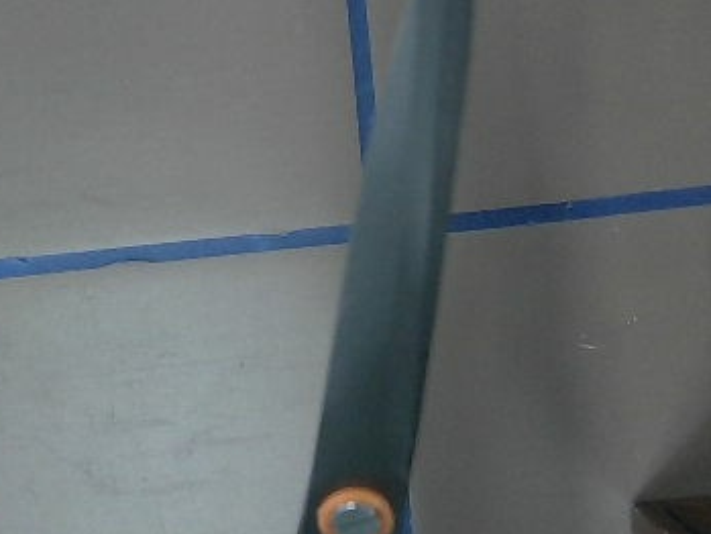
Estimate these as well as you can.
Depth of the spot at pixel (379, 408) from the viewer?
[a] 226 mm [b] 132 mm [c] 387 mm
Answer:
[b] 132 mm
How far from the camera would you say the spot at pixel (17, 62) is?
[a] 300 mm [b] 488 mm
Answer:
[b] 488 mm
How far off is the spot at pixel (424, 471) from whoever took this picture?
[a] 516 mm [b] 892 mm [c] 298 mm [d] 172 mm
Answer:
[a] 516 mm
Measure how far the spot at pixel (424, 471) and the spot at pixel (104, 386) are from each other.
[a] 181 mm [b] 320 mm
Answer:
[a] 181 mm
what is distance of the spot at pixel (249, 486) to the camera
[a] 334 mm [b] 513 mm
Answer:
[b] 513 mm
